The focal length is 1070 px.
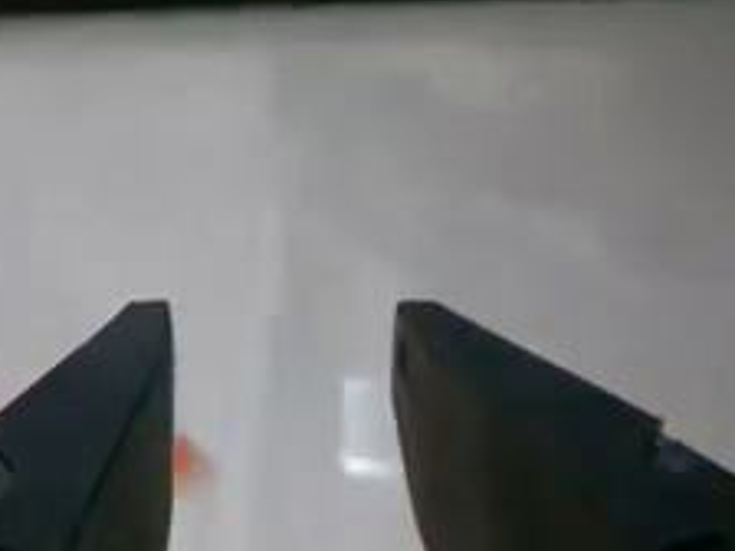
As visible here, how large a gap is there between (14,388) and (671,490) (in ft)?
0.74

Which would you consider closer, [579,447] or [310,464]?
[579,447]

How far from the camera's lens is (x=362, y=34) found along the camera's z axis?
1.074 feet

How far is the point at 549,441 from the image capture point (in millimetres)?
78

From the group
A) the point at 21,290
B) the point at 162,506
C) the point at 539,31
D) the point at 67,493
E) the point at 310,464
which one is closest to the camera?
the point at 67,493

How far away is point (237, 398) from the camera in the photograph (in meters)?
0.26

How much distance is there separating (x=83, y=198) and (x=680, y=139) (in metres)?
0.16

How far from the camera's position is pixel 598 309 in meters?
0.27

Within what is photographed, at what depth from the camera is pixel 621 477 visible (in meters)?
0.07

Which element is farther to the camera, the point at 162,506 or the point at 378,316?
the point at 378,316

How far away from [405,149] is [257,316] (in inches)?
2.54

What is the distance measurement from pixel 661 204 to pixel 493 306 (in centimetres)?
5.2

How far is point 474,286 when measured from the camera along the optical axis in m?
0.27

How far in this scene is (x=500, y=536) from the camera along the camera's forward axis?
8.7 cm

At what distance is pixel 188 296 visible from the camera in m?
0.28

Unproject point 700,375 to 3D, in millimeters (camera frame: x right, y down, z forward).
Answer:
(73, 22, 256)

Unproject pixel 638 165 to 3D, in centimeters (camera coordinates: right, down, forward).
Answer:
(6.9, -2.9, 29.0)

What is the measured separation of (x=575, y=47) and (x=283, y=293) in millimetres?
114

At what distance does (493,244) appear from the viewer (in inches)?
11.03

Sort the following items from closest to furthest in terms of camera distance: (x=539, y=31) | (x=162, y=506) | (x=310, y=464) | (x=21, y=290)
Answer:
(x=162, y=506), (x=310, y=464), (x=21, y=290), (x=539, y=31)

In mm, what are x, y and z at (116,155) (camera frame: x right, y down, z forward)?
(-75, -36, 308)

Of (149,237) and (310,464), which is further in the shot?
(149,237)

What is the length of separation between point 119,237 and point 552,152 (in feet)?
0.39
